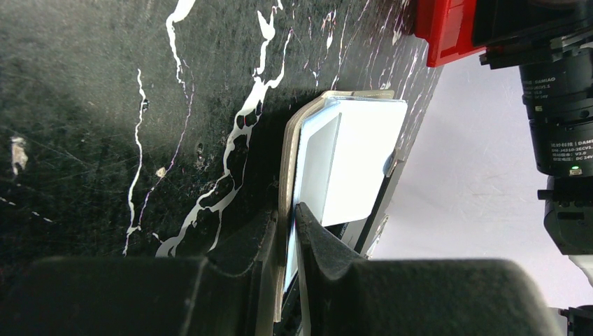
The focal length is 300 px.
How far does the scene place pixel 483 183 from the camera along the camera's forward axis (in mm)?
719

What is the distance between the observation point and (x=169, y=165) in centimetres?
9.7

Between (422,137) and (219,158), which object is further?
(422,137)

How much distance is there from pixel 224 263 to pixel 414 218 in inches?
32.59

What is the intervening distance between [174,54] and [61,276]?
0.07m

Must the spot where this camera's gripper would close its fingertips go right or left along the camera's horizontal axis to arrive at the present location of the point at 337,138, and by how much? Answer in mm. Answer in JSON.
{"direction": "right", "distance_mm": 30}

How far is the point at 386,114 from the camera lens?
0.654 feet

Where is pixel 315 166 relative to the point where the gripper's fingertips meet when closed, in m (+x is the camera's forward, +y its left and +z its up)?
(0.032, -0.017, 0.020)

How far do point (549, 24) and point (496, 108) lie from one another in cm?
54.8

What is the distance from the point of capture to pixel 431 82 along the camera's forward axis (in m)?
0.61

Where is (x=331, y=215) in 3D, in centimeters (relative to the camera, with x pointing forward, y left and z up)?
(21.5, -2.9, -3.1)

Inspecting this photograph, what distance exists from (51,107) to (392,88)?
32.0cm

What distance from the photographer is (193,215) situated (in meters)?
0.12

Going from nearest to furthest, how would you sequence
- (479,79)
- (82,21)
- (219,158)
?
(82,21) < (219,158) < (479,79)

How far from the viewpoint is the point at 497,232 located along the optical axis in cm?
72.0

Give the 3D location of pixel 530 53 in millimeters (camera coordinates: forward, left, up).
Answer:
(236, -189, 93)

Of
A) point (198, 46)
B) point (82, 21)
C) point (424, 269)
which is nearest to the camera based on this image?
point (424, 269)

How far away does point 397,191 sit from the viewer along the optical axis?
0.82 m

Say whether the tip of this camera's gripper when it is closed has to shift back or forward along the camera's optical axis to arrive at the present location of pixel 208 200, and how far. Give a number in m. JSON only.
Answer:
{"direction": "back", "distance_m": 0.028}

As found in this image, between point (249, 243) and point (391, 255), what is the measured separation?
0.86 m

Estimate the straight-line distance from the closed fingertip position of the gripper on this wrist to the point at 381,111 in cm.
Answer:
9.4

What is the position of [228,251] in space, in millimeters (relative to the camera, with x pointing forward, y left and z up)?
(83, 17, -22)

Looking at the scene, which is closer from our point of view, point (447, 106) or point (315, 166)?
point (315, 166)

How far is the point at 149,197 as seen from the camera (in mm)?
94

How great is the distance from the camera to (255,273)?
0.223 feet

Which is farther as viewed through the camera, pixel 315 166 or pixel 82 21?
pixel 315 166

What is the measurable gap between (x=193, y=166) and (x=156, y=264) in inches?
3.02
